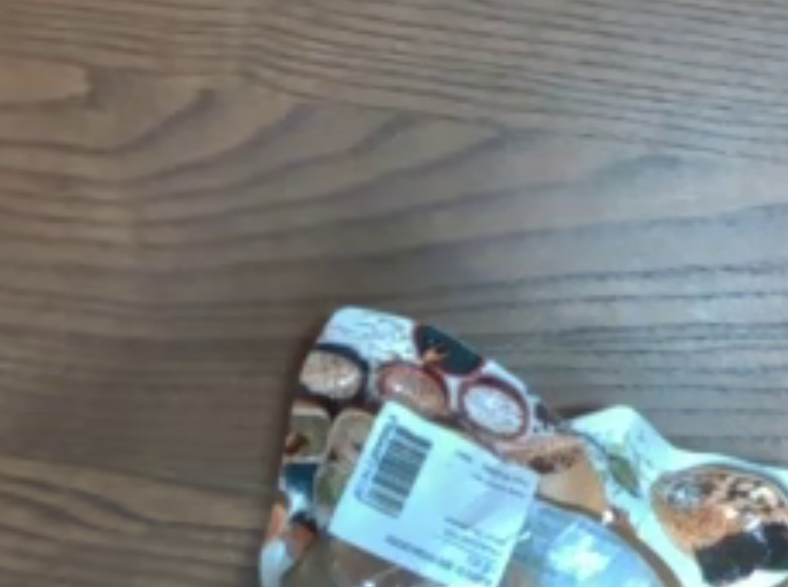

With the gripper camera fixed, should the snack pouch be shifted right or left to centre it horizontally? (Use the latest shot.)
Left.
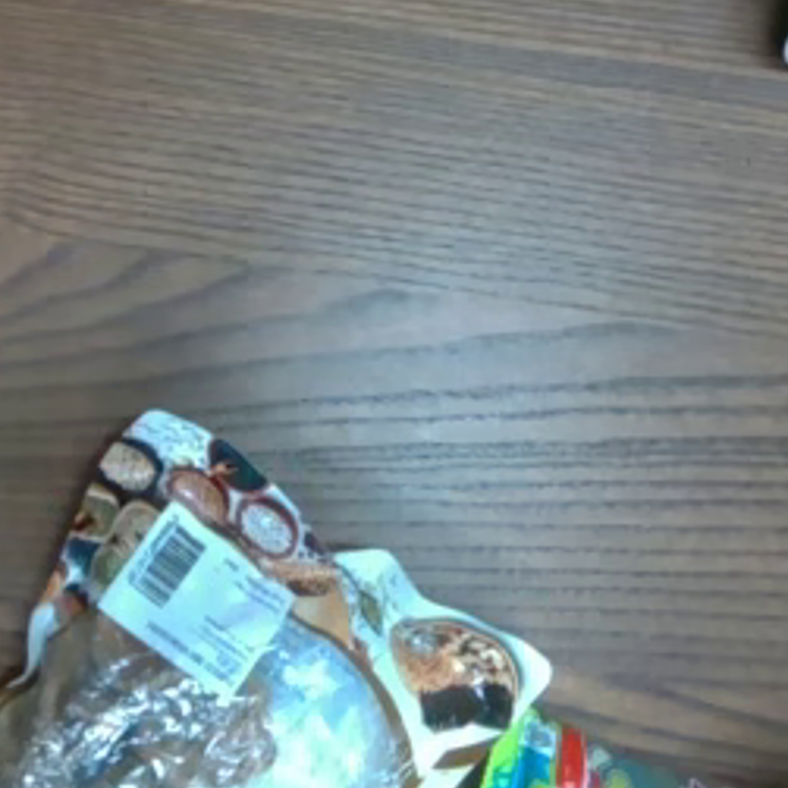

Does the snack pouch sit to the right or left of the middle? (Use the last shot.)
Left.
